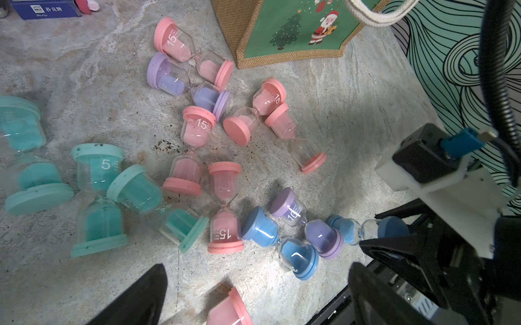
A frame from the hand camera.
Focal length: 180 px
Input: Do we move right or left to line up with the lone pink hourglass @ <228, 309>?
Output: left
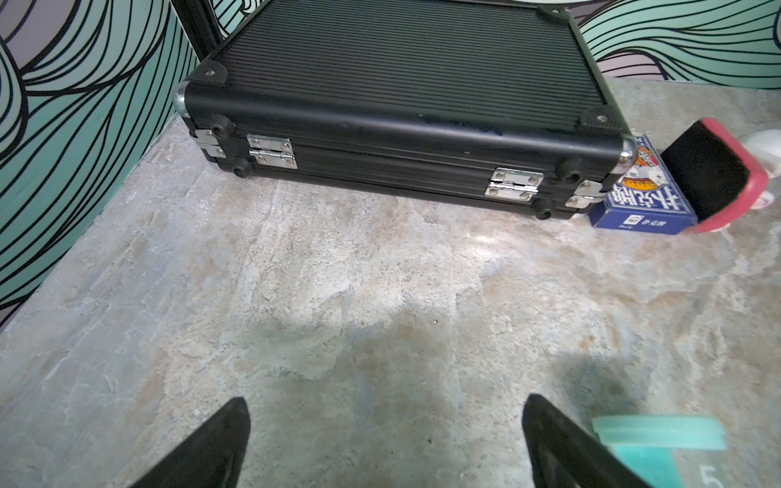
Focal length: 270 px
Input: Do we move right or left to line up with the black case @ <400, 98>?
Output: right
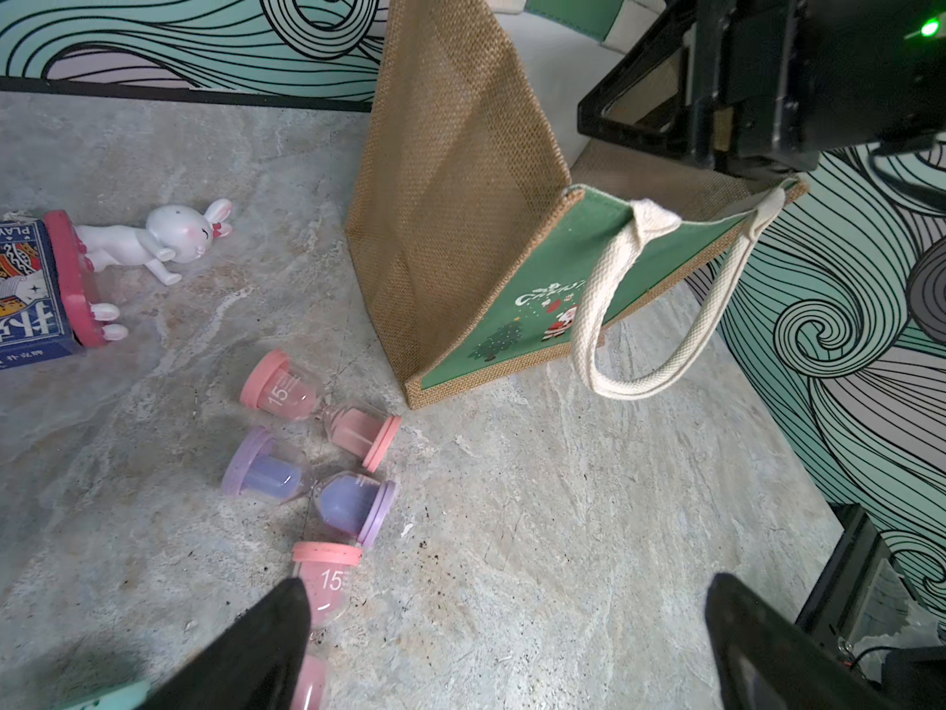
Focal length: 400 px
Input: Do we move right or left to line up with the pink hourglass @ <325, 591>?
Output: left
